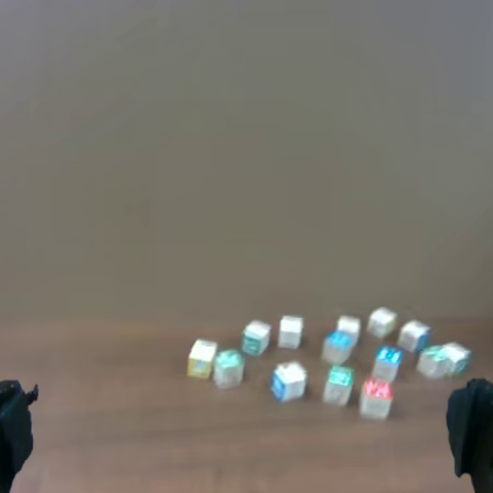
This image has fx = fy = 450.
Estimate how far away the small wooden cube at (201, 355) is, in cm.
57.2
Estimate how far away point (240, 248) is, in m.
0.67
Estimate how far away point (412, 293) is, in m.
0.76
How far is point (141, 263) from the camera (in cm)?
65.0
